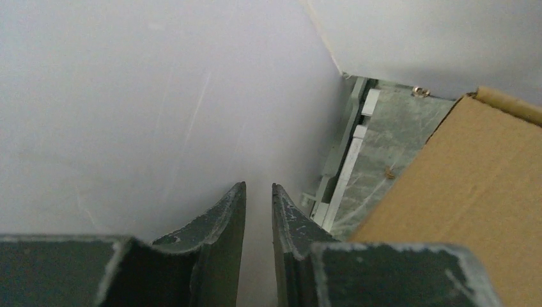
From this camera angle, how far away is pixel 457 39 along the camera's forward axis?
5.34 inches

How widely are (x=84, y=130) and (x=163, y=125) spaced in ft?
0.09

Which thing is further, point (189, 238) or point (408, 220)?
point (408, 220)

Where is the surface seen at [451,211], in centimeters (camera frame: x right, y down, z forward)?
(6.7, 2.1, 10.1)

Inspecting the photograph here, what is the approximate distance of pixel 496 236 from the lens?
91 millimetres

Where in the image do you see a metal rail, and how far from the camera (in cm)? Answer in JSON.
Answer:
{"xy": [346, 166], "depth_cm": 18.9}

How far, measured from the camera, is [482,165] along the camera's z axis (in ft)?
0.32

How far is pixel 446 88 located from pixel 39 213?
0.20 metres

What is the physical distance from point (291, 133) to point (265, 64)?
1.85 inches

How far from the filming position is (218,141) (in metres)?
0.13

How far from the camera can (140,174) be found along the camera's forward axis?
0.10 m

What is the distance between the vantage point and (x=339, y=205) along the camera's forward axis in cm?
18.2

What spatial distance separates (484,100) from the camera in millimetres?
105

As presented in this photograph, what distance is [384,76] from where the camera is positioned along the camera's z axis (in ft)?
0.61

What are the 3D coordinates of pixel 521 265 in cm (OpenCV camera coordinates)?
(8.0, 3.5, 8.7)

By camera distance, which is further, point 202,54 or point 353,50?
point 353,50

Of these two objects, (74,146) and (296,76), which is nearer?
(74,146)

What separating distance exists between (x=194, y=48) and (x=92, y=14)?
3.7 cm
